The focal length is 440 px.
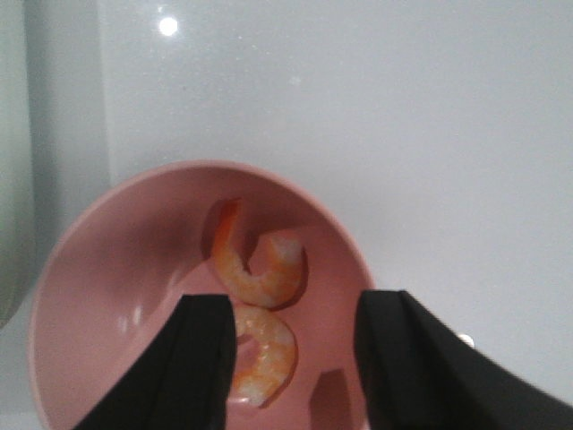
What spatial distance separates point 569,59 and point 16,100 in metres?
0.261

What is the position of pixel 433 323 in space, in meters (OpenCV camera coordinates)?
(0.031, 0.025, 0.092)

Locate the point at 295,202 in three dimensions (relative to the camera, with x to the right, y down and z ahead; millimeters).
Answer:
(5, -1, 174)

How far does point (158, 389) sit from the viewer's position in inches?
3.03

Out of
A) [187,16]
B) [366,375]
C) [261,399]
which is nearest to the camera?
[366,375]

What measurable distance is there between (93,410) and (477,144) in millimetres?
202

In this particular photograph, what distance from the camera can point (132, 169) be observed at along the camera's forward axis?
0.755 feet

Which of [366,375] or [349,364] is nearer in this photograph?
[366,375]

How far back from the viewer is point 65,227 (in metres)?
0.232

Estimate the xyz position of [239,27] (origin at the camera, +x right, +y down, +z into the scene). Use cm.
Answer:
(-2.3, -9.2, 23.1)

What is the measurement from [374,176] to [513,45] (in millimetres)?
94

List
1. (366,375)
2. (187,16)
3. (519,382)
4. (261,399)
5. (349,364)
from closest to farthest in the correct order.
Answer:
(519,382), (366,375), (349,364), (261,399), (187,16)

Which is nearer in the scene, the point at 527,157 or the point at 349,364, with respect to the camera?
the point at 349,364

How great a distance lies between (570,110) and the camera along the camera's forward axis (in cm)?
21.4

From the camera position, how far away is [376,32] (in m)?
0.226

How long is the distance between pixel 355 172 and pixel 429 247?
51 millimetres

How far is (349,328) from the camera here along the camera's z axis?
0.578ft

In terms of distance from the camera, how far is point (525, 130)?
216mm

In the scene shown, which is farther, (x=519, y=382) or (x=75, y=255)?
(x=75, y=255)

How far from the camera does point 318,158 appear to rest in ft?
0.726

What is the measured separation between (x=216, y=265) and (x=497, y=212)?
137 millimetres

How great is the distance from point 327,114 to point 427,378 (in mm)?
161

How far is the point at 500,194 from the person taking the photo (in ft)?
0.704
